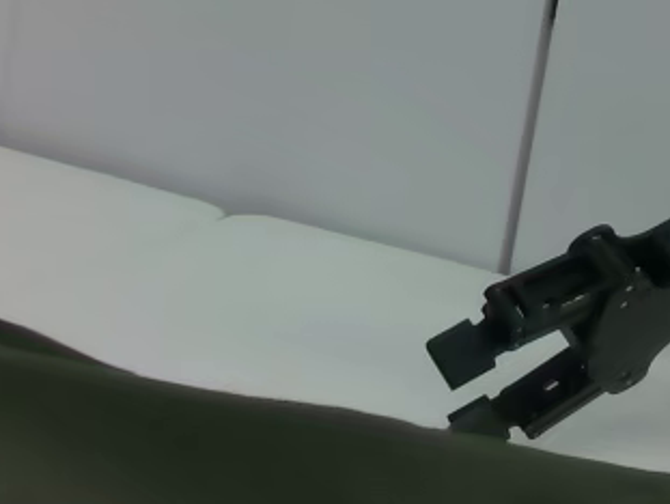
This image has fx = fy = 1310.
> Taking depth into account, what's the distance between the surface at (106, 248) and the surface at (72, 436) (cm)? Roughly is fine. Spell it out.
twenty-seven centimetres
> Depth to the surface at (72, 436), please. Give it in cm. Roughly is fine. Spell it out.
forty-nine centimetres
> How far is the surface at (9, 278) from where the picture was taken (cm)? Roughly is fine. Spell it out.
sixty-seven centimetres
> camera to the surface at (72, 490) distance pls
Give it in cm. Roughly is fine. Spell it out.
forty-five centimetres
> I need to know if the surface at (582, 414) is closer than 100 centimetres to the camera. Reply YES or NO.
YES
